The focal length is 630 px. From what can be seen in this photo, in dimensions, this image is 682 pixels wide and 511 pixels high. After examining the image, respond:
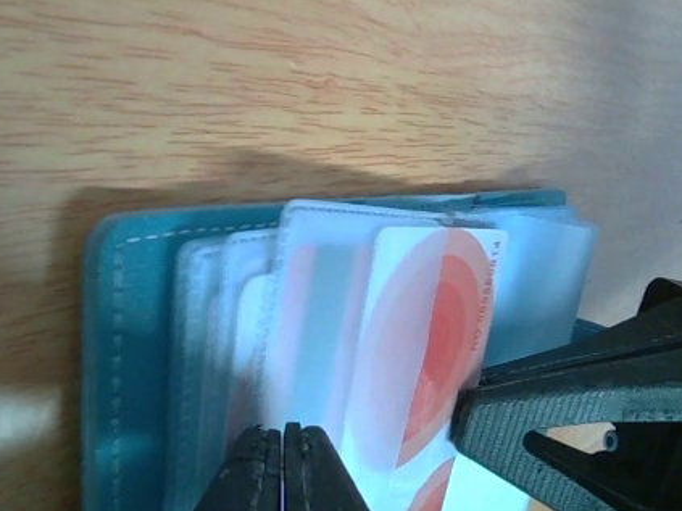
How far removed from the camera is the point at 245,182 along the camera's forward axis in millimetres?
99

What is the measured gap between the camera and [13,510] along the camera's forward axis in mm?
80

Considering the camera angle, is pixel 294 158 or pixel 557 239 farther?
pixel 557 239

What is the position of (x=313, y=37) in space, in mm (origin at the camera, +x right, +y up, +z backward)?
(-5, 36, -104)

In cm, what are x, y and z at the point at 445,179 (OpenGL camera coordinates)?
(2.4, 1.8, -14.8)

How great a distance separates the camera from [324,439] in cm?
8.7

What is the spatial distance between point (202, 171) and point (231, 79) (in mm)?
14

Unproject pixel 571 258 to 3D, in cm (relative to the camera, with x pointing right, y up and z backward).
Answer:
(6.3, -0.1, -18.1)

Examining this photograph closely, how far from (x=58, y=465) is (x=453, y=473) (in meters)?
0.103

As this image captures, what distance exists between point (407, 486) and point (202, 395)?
0.226 feet

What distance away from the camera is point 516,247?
0.162 meters

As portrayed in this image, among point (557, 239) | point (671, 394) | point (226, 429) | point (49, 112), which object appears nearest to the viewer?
point (49, 112)

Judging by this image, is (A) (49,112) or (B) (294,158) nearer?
(A) (49,112)

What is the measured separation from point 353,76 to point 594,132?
0.133 m

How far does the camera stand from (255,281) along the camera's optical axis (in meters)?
0.091

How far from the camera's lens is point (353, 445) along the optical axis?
0.121 meters

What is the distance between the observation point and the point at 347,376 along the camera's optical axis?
11.3 centimetres

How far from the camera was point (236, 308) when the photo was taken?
9.0cm

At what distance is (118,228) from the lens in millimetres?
78

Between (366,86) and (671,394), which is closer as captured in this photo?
(366,86)

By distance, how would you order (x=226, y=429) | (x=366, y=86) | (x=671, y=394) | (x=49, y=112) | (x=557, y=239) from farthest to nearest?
(x=557, y=239)
(x=671, y=394)
(x=366, y=86)
(x=226, y=429)
(x=49, y=112)

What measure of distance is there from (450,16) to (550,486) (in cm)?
11.0

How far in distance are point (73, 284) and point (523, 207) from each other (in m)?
0.124
